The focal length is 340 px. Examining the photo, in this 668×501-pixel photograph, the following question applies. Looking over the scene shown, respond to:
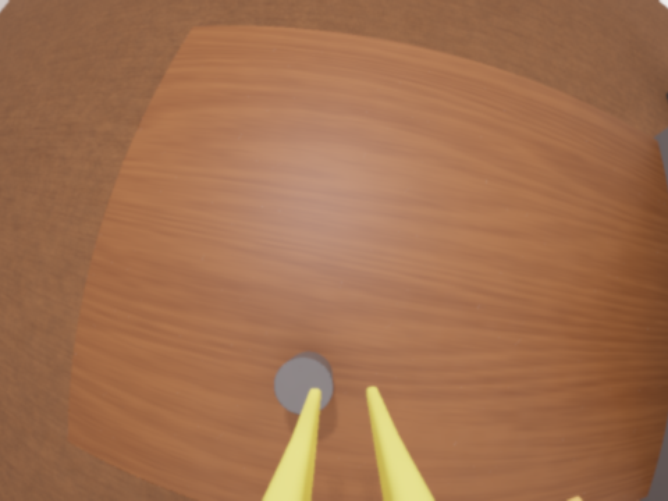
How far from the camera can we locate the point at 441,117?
391mm

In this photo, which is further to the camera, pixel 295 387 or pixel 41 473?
pixel 41 473

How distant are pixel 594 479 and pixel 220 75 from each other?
2.475 ft

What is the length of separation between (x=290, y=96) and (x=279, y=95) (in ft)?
0.05

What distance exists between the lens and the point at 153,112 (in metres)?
0.39

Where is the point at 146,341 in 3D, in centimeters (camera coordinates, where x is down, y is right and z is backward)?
(10.0, -20.7, -32.5)

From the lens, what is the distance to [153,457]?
295 mm

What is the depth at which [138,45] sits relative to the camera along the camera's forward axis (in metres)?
1.48

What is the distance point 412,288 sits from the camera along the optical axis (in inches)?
13.47

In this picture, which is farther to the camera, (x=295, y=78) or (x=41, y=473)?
(x=41, y=473)

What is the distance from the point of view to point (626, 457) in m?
0.29

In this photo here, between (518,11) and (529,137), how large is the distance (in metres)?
2.08

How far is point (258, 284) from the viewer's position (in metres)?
0.34

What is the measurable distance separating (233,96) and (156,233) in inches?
7.79

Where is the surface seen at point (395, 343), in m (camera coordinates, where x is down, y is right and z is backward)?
(0.094, 0.062, -0.329)

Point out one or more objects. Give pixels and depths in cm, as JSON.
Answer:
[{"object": "cylinder", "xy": [302, 380], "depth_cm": 25.3}]

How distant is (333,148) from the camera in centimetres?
37.8

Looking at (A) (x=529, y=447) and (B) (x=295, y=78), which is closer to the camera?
(A) (x=529, y=447)
